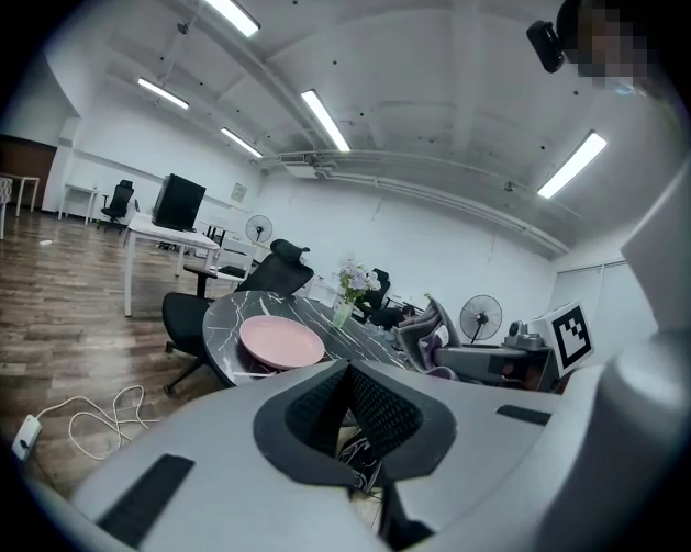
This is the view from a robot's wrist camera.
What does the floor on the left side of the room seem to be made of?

It seems to be made of wood or wood-look planks.

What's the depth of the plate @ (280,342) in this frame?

1.5 ft

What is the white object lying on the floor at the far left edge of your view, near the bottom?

It is a white power strip with a cable.

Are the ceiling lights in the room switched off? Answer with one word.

No

